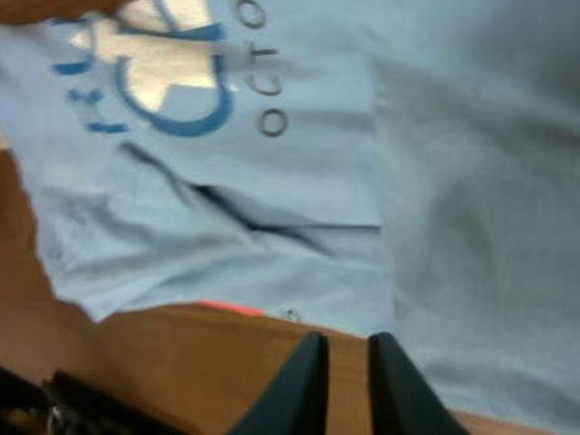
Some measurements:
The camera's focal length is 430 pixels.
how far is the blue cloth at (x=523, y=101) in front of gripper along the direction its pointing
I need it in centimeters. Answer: Roughly 8.2 cm.
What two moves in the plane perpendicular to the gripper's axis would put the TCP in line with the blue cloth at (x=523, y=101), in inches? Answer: Move the gripper 2.5 in to the right and 1.6 in up.
